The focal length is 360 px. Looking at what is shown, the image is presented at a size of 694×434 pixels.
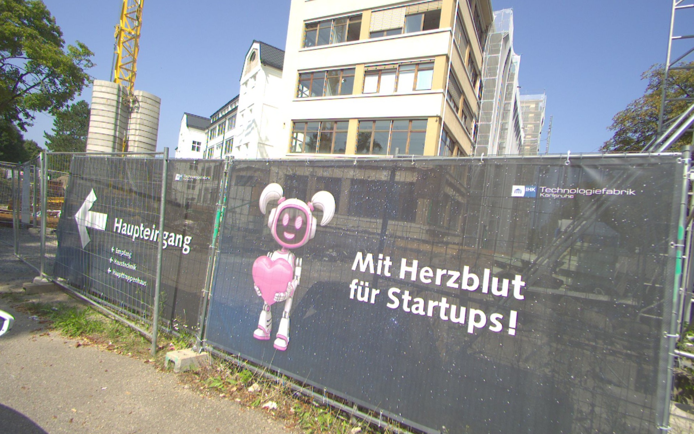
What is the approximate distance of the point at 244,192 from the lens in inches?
136

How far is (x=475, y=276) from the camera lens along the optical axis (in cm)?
223

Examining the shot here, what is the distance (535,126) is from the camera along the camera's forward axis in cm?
211

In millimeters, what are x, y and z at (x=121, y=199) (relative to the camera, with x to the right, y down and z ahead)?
(-2853, -324, 4489)

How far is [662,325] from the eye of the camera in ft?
5.82

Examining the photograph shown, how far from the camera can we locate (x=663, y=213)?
1.81m

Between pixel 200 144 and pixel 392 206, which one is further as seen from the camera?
pixel 200 144

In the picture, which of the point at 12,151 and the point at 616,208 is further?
the point at 12,151

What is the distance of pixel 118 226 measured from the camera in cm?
452

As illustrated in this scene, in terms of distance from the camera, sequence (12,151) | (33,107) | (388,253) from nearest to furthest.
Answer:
(388,253) → (33,107) → (12,151)

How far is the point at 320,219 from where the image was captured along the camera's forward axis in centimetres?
289

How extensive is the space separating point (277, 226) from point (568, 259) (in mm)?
2175

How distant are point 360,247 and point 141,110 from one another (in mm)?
19921

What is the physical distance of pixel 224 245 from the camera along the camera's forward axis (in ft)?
11.4

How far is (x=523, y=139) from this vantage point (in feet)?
7.23

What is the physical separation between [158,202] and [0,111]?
922 inches

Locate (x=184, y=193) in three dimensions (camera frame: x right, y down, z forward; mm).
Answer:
(-1785, -345, 3884)

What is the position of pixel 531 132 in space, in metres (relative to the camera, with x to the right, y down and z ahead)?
(1.09, -0.54, 2.12)

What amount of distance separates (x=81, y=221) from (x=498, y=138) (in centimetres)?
551

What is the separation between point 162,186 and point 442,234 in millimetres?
3244

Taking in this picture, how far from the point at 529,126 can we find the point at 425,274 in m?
1.09

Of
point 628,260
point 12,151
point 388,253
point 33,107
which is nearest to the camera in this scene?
point 628,260

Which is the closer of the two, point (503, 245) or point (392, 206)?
point (503, 245)
